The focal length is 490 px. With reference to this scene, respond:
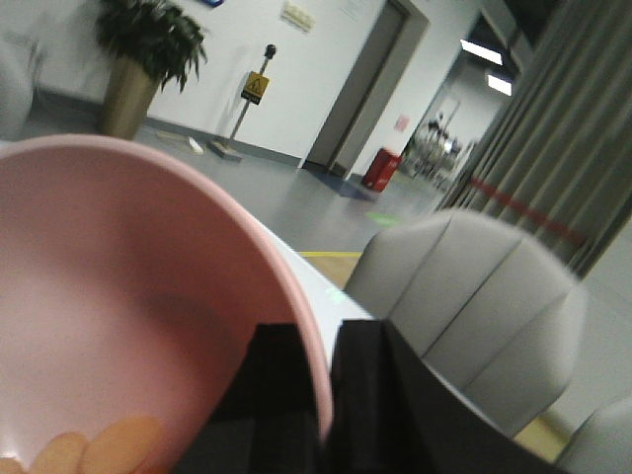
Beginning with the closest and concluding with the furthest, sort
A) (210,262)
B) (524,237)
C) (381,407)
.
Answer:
(381,407)
(210,262)
(524,237)

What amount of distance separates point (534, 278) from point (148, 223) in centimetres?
103.7

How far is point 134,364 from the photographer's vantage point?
15.5 centimetres

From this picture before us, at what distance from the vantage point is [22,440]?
0.144 metres

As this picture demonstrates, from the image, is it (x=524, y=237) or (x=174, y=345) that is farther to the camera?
(x=524, y=237)

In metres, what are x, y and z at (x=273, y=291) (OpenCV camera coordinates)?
(-0.010, 0.016, 0.121)

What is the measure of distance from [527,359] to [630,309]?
1.890 meters

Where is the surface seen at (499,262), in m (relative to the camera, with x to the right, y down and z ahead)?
(0.414, 0.081, 1.087)

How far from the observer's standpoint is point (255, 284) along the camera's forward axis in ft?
0.423

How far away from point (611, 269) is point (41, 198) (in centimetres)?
289.2

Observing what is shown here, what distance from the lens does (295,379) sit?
0.093 m

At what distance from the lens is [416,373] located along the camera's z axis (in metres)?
0.090

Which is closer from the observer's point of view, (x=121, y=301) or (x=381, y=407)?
(x=381, y=407)

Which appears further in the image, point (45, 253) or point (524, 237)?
point (524, 237)

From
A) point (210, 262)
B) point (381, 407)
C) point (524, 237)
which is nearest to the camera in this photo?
point (381, 407)

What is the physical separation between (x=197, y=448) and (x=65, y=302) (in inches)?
3.76

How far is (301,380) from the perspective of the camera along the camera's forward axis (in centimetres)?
9.3

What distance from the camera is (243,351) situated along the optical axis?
5.75 inches

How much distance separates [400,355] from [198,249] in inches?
2.65

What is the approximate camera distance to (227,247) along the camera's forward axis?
0.127 meters

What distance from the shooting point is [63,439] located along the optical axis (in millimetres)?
148

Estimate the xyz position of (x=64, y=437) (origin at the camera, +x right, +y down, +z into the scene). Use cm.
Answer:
(-7.5, 6.4, 14.8)

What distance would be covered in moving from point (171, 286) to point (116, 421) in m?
0.045
